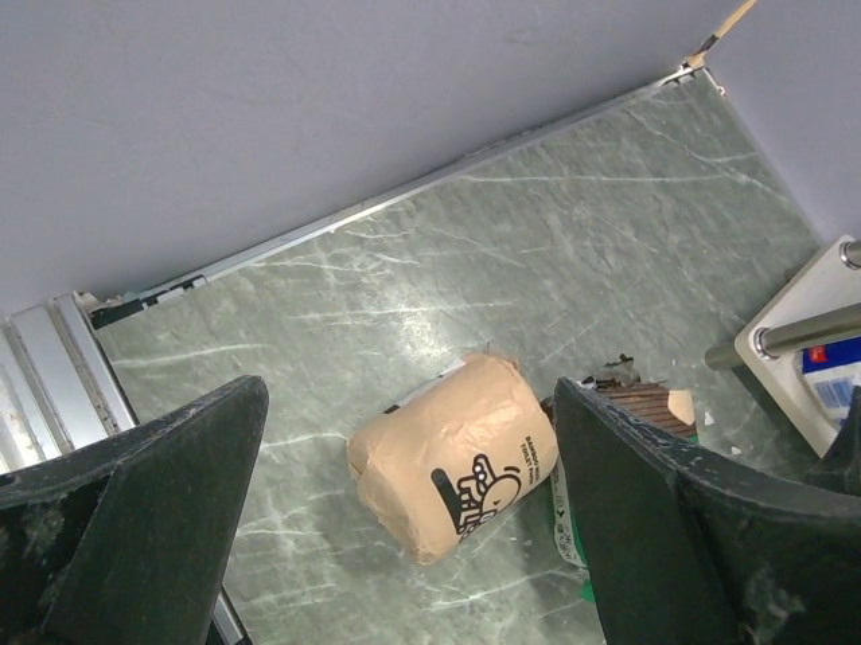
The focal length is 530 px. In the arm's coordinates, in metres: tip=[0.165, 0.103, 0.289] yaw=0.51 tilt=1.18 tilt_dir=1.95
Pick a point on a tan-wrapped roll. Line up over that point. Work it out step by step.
Tan-wrapped roll: at (440, 462)
Spot straight below the gripper: (328, 450)
Error right in the picture ~ 0.057 m
Error up in the picture ~ -0.013 m
Picture right, in the arm's axes = (cos(yaw), sin(yaw)) = (cos(0.51), sin(0.51)) = (0.873, 0.488)
Picture up, in the arm's axes = (-sin(yaw), cos(yaw)) = (-0.488, 0.873)
Move = error right * picture right + error up * picture up = 0.057 * (0.873, 0.488) + (-0.013) * (-0.488, 0.873) = (0.056, 0.016) m
New position = tip + move = (0.165, 0.103) + (0.056, 0.016) = (0.221, 0.119) m
Length of the move = sqrt(0.056**2 + 0.016**2) = 0.058 m
Lined up already (within 0.02 m)? 0.058 >= 0.02, so no
